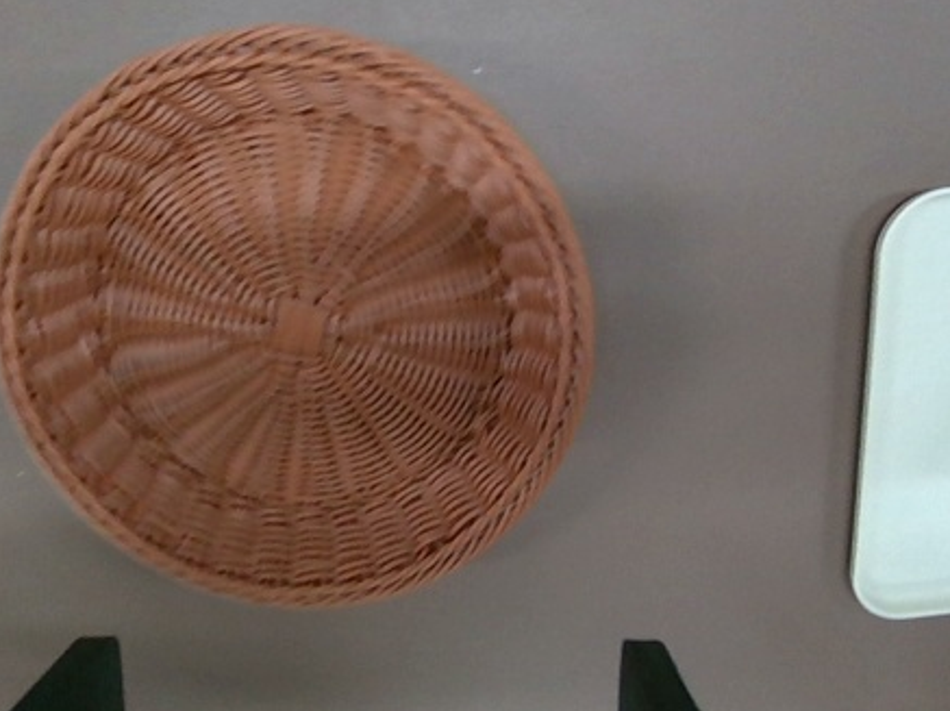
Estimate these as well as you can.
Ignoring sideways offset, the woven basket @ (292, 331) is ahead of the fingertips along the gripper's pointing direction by 30.0 cm.
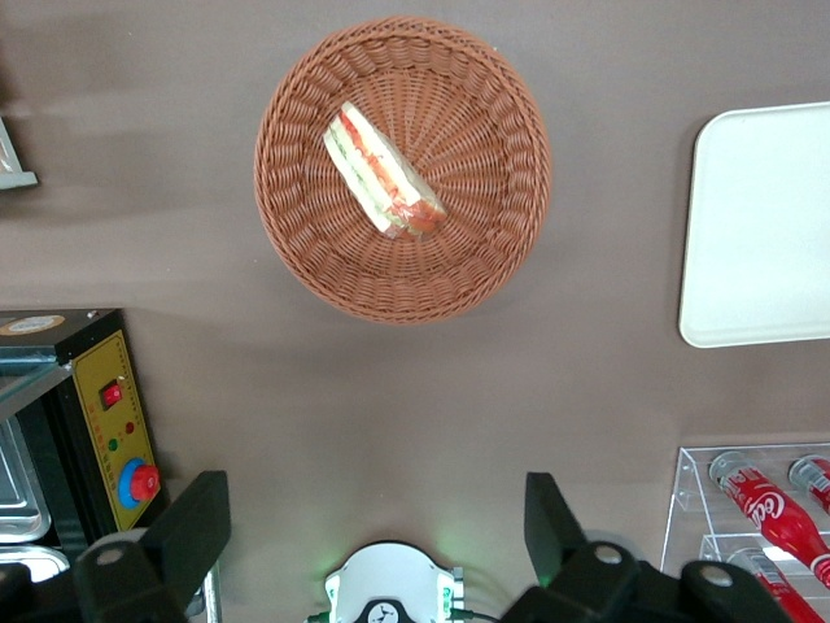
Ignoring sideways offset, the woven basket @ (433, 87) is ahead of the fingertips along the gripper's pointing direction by 38.3 cm.
